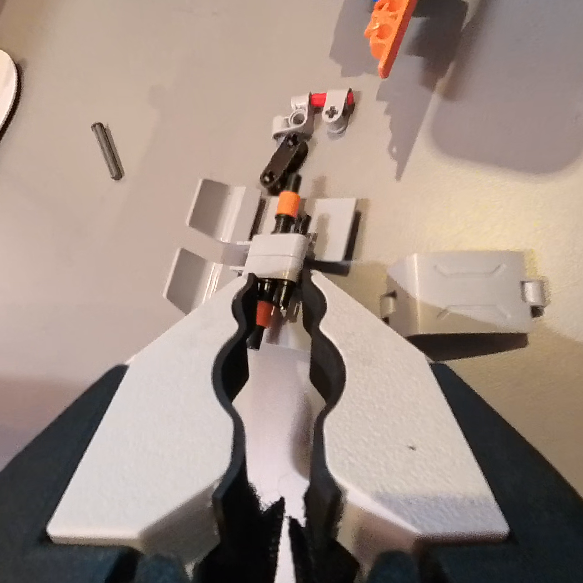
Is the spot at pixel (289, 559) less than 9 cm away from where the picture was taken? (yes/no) no
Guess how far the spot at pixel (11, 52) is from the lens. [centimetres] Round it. 26 cm
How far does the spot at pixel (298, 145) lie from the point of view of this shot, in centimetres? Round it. 17 cm
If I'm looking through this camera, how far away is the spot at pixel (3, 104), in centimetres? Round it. 25 cm
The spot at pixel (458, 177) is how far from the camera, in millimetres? 154 mm
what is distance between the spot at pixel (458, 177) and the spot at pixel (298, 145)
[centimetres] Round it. 6 cm
